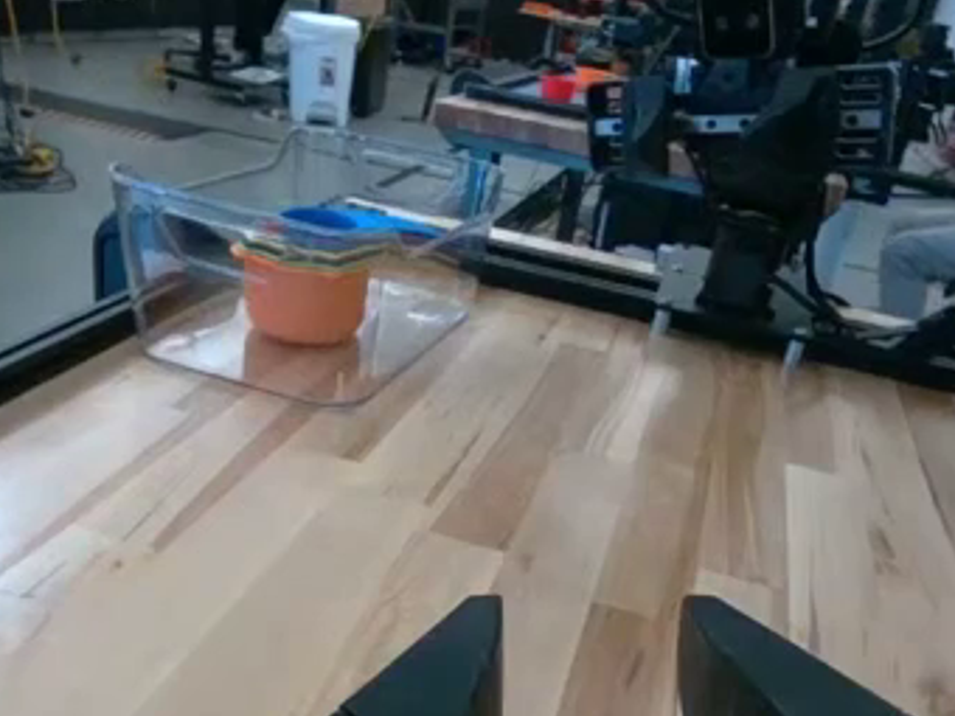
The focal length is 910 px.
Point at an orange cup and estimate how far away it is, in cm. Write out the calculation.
Location: (304, 301)
Opposite edges: (245, 293), (365, 309)
Size in the image = √((365 − 245)² + (309 − 293)²) = 121 px
Physical size ≈ 7.1 cm
Distance from the camera = focal length × physical size ÷ size in the image = 910 × 7.1 ÷ 121 = 53.4 cm
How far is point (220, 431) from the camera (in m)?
0.480
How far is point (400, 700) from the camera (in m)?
0.076
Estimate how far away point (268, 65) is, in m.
5.056
